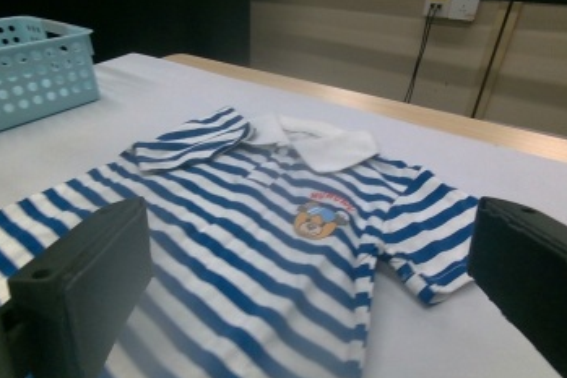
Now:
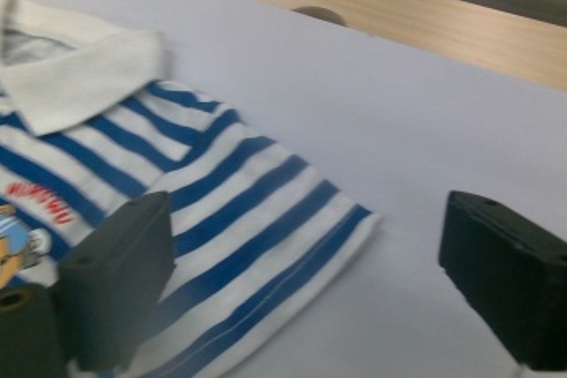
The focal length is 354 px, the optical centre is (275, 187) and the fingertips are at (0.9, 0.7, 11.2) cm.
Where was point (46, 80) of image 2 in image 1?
[319, 148]
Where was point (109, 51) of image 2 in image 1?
[351, 137]
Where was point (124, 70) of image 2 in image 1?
[361, 147]
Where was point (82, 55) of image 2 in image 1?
[336, 138]
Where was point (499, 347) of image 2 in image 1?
out of view
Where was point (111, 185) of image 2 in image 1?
[364, 200]
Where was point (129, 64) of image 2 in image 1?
[363, 144]
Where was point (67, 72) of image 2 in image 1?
[330, 145]
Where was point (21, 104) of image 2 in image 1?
[306, 158]
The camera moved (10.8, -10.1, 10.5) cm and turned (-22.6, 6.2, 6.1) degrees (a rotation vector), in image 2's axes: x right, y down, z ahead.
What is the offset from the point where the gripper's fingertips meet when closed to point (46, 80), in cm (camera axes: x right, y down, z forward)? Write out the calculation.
In image 1: (319, 148)
Lens distortion: small
With the camera's turn undone = (319, 148) rotated by (22.6, -6.2, -6.1) degrees = (270, -10)
Shift in x = 270 - 46 = 224 px
Pixels from centre = 270 - 275 = -5 px
Depth = (focal length · move right - pixels from centre · move ahead) / shift = (354 · 10.8 - (-5) · 10.5) / 224 = (3823.2 - (-52.5)) / 224 = 3875.7 / 224 = 17.3 cm
Right of the camera = (x - centre x) · depth / focal length = (46 - 275) · 17.3 / 354 = -11.2 cm
Down from the camera = (y - centre y) · depth / focal length = (80 - 187) · 17.3 / 354 = -5.2 cm
Offset = (right, down, depth) - fingertips = (-11.2, -5.2, 17.3) - (0.9, 0.7, 11.2) = (-12.1, -5.9, 6.1) cm
Between the fingers? no
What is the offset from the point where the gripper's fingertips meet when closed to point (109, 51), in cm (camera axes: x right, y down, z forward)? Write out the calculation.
In image 1: (351, 137)
Lens distortion: small
With the camera's turn undone = (351, 137) rotated by (22.6, -6.2, -6.1) degrees = (305, -27)
Shift in x = 305 - 109 = 196 px
Pixels from centre = 305 - 275 = 30 px
Depth = (focal length · move right - pixels from centre · move ahead) / shift = (354 · 10.8 - 30 · 10.5) / 196 = (3823.2 - 315) / 196 = 3508.2 / 196 = 17.9 cm
Right of the camera ≈ -8.5 cm
Down from the camera ≈ -7.0 cm
Offset = (right, down, depth) - fingertips = (-8.5, -7.0, 17.9) - (0.9, 0.7, 11.2) = (-9.4, -7.7, 6.7) cm
Between the fingers? no
